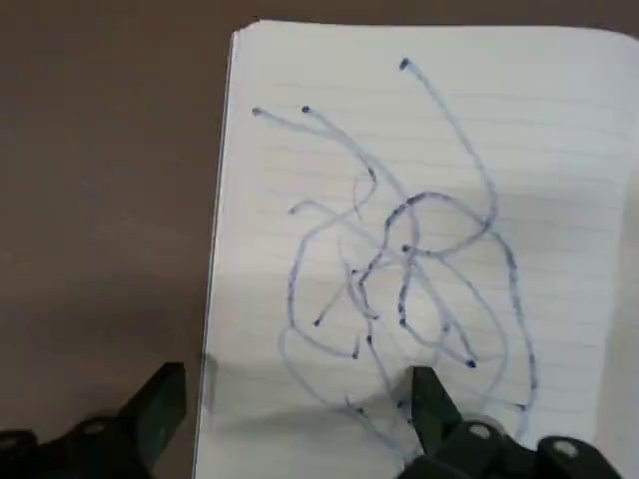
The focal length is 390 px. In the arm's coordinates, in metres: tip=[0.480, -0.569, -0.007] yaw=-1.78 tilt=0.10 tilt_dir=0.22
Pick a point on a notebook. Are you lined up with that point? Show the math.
Notebook: at (424, 180)
Where the gripper would land: (300, 370)
Gap right in the image ≈ 0.046 m
Gap up in the image ≈ 0.073 m
Image right, in the arm's axes = (cos(yaw), sin(yaw)) = (cos(-1.78), sin(-1.78)) = (-0.208, -0.978)
Image up, in the arm's axes = (-sin(yaw), cos(yaw)) = (0.978, -0.208)
Move = gap right × image right + gap up × image up = 0.046 × (-0.208, -0.978) + 0.073 × (0.978, -0.208) = (0.062, -0.060) m
Target = tip + move = (0.480, -0.569) + (0.062, -0.060) = (0.542, -0.629) m
Length of the move = √(0.062² + (-0.060)²) = 0.086 m
Lined up (within 0.02 m)? 0.086 ≥ 0.02, so no
